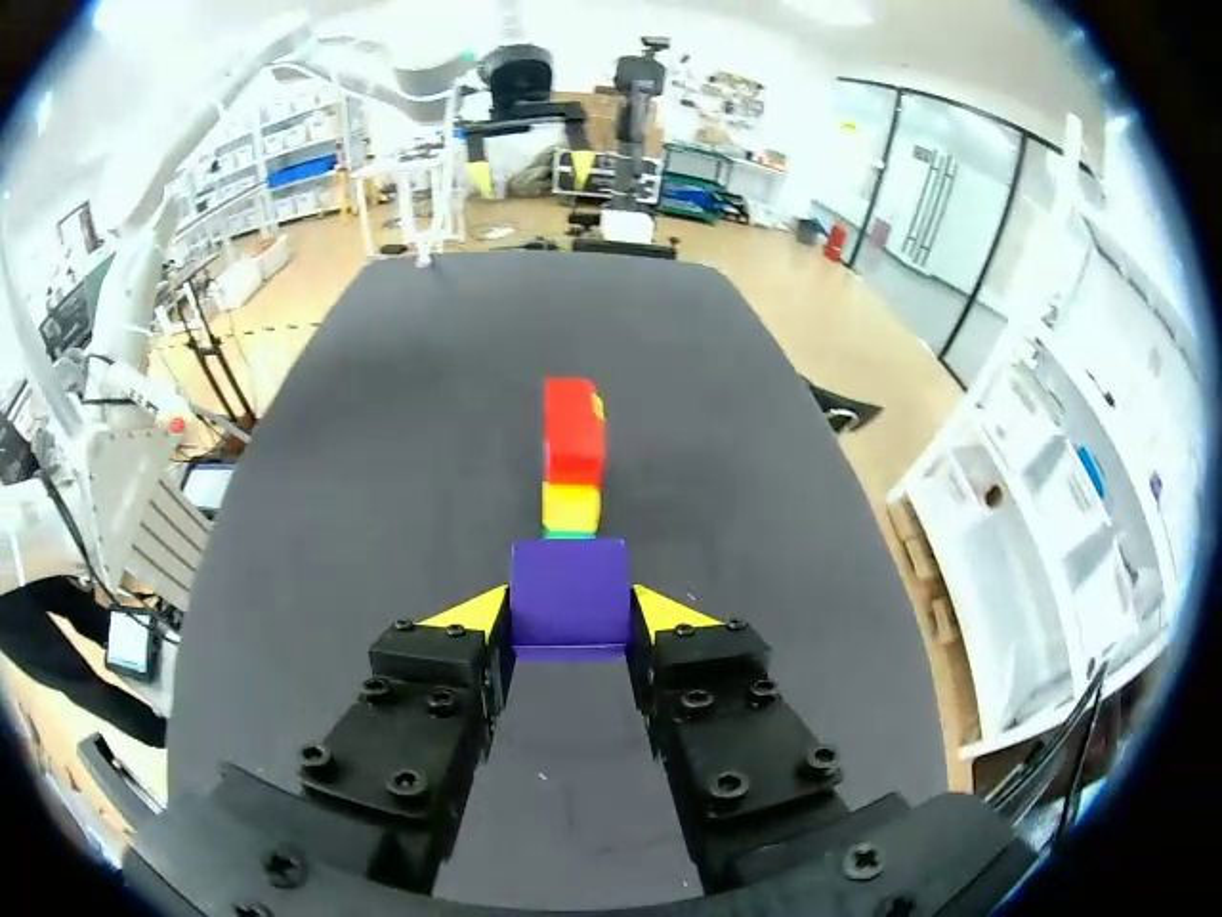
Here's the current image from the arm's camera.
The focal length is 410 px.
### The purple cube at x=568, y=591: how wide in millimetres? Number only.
33

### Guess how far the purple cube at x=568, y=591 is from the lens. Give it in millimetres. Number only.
106

